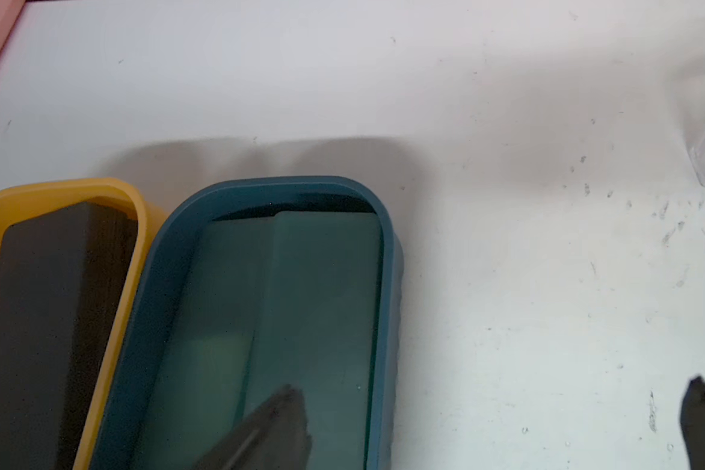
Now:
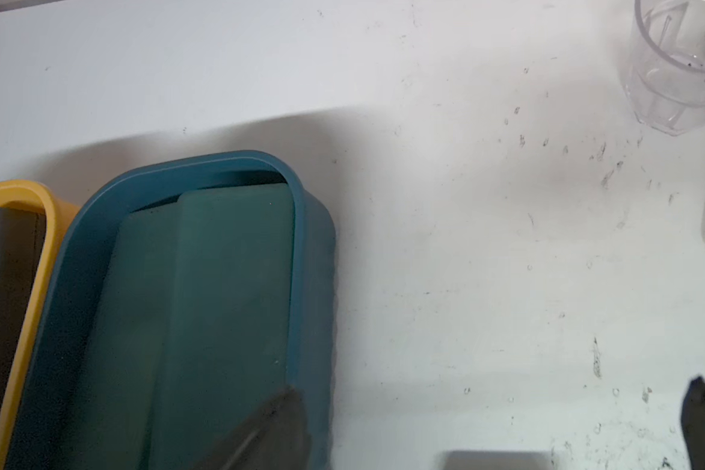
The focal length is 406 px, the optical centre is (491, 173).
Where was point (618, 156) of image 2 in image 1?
[680, 216]
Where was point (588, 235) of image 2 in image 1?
[648, 290]
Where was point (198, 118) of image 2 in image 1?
[269, 129]
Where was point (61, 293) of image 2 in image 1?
[149, 295]
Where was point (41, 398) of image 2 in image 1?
[126, 397]
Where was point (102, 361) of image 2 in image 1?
[183, 366]
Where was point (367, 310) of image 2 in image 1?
[430, 339]
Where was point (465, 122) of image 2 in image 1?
[532, 165]
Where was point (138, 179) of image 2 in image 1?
[227, 191]
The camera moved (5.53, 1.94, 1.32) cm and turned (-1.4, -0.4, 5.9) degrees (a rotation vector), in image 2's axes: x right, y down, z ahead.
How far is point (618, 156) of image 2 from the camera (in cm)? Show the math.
Same point in image 1: (680, 216)
Lens distortion: small
With the camera's turn undone = (680, 216) rotated by (1.4, 0.4, -5.9) degrees = (686, 186)
Parallax in x = 686 - 618 = 68 px
Pixels from centre = 686 - 491 = 195 px
Depth = (focal length * move right - pixels from centre * move ahead) / parallax = (406 * 5.53 - 195 * 1.32) / 68 = (2245.18 - 257.4) / 68 = 1987.78 / 68 = 29.2 cm
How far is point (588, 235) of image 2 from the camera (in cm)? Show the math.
Same point in image 1: (648, 290)
Lens distortion: small, but non-square pixels can throw off triangulation
Depth: about 28.0 cm
